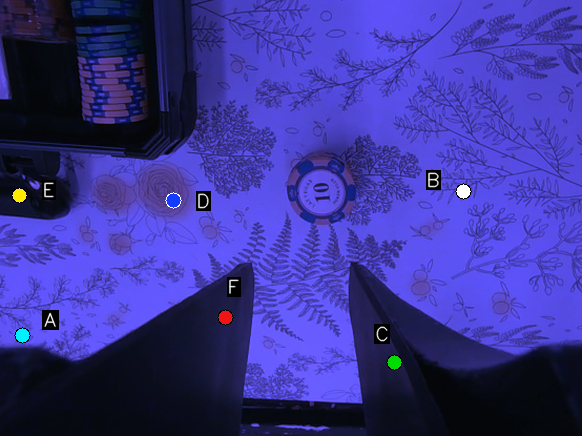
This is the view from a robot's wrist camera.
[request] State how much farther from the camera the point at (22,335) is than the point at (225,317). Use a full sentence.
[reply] Behind the point at (225,317), at a greater camera distance, sits the point at (22,335), by 10.3 inches.
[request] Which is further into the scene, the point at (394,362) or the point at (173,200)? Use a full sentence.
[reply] Of the point at (394,362) and the point at (173,200), the camera is farther from the point at (173,200).
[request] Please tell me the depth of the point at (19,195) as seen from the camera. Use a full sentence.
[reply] The z-distance from the camera to the point at (19,195) is 11.4 inches.
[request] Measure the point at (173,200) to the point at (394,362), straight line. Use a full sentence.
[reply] From the point at (173,200) to the point at (394,362) it is 9.8 inches.
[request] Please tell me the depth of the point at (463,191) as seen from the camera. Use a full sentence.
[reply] Along the camera's viewing axis, the point at (463,191) is 10.3 inches out.
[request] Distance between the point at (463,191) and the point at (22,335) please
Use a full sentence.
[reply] The 3D distance between the point at (463,191) and the point at (22,335) comes to 14.8 inches.
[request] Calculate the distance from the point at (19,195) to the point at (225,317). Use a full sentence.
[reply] The Euclidean distance from the point at (19,195) to the point at (225,317) measures 10.3 inches.
